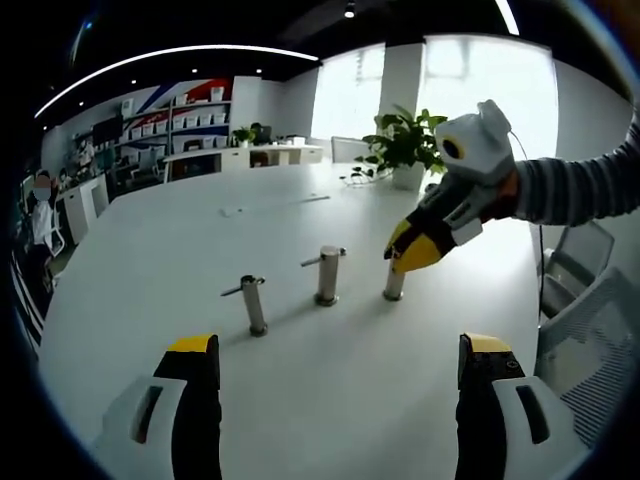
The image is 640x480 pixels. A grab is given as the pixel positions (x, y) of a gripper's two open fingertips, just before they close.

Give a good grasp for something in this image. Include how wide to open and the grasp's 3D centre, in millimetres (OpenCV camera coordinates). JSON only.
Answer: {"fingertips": [[315, 269], [340, 281]], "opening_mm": 32, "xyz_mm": [-6, 31, 219]}

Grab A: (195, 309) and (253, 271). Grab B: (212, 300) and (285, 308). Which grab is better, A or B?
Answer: B

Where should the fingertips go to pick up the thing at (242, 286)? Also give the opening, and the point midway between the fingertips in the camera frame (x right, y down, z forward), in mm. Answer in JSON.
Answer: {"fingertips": [[239, 331], [263, 287]], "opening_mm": 56, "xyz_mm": [-70, 54, 169]}

